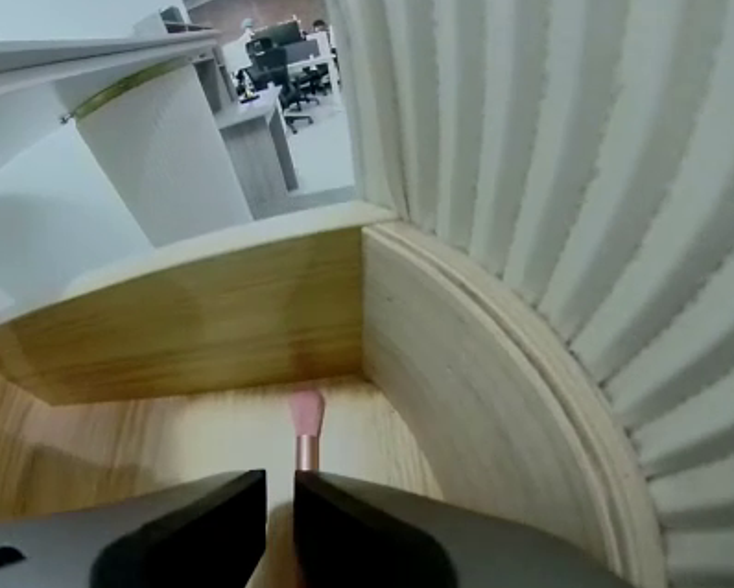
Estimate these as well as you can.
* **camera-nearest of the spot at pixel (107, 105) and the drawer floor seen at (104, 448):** drawer floor seen at (104, 448)
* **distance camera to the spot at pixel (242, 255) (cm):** 8.7
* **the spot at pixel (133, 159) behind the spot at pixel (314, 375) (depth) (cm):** 26.6
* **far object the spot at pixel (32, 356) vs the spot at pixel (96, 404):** spot at pixel (96, 404)
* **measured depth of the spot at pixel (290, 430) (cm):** 13.0
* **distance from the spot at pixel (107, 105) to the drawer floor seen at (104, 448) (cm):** 58.6
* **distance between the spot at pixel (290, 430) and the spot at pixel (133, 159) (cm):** 60.6
